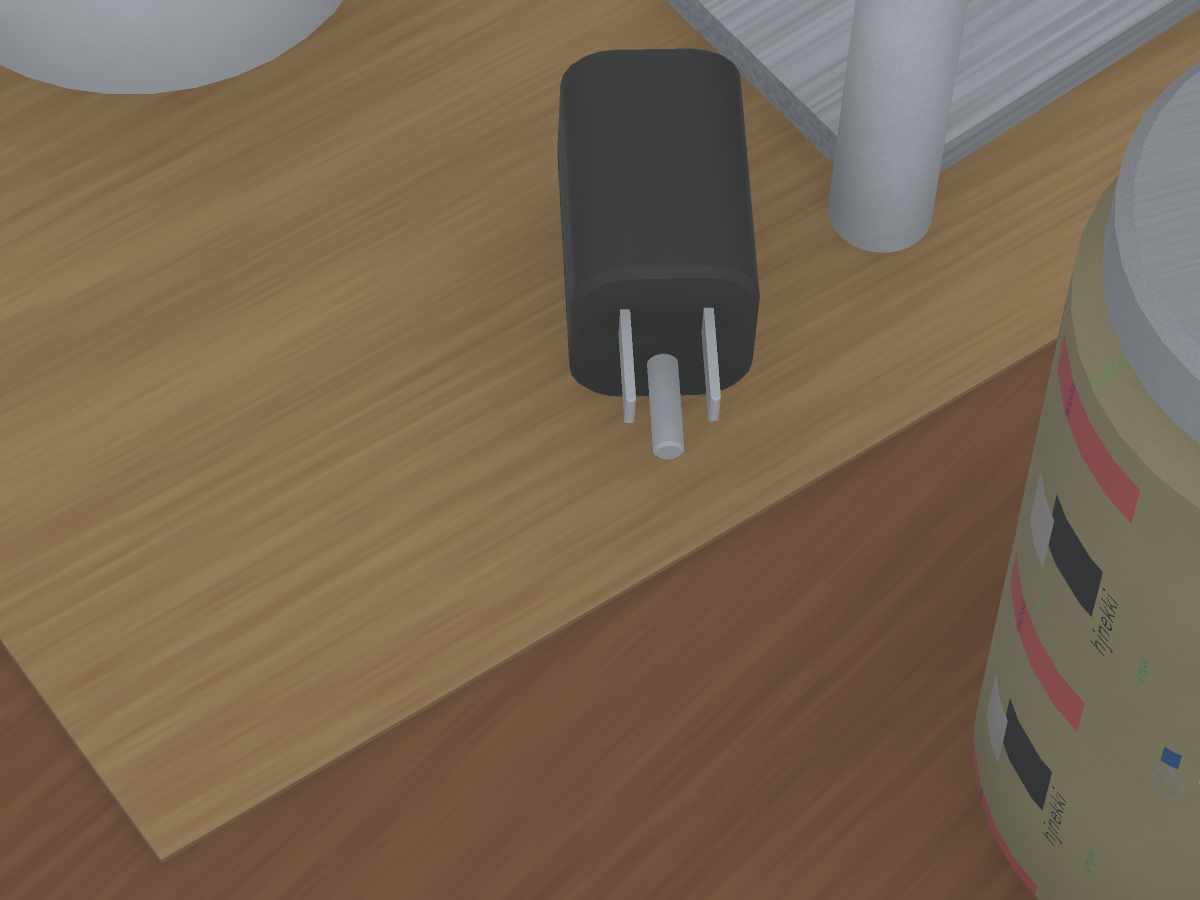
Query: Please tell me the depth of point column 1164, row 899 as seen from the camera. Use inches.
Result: 22.8 inches
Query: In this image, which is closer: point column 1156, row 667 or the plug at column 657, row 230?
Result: point column 1156, row 667
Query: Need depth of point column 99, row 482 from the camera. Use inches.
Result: 25.3 inches
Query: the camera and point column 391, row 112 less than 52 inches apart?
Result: yep
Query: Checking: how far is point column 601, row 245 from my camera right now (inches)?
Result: 24.8 inches
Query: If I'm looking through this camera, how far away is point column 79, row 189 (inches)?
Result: 26.5 inches
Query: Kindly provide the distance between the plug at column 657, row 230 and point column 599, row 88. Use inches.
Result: 1.1 inches
